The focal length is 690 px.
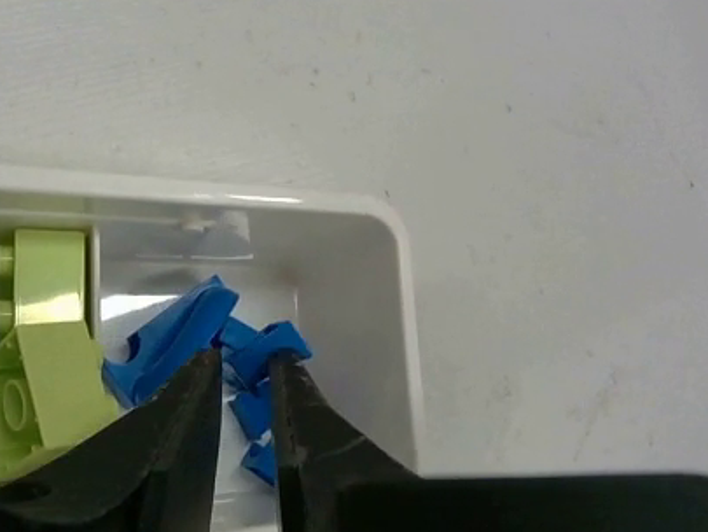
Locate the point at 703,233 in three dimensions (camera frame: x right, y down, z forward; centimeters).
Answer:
(18.6, -1.7, 38.5)

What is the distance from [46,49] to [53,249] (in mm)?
92

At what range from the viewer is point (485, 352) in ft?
0.973

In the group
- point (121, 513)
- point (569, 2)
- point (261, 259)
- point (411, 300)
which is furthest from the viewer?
point (569, 2)

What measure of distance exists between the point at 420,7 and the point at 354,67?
0.053m

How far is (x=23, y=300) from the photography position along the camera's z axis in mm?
177

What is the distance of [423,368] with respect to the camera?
0.280m

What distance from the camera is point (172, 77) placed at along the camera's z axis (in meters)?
0.256

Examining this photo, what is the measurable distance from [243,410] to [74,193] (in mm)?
97

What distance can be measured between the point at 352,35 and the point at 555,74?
116 millimetres

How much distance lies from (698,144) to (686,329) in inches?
4.33

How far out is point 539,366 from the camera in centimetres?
30.9

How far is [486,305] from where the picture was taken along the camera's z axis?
0.303 metres

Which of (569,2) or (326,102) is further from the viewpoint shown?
(569,2)

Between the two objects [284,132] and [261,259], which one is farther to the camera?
[284,132]

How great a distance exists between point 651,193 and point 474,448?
0.177 meters

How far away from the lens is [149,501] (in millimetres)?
68

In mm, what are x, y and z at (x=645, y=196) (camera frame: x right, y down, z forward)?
(149, -35, 369)

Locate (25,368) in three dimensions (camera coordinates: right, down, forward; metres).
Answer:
(-0.078, 0.024, 0.154)

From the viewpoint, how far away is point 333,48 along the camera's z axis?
295 millimetres

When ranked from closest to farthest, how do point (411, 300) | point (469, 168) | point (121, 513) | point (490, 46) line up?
point (121, 513)
point (411, 300)
point (469, 168)
point (490, 46)

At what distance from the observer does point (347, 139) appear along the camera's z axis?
28.8cm

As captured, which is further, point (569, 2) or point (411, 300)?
point (569, 2)
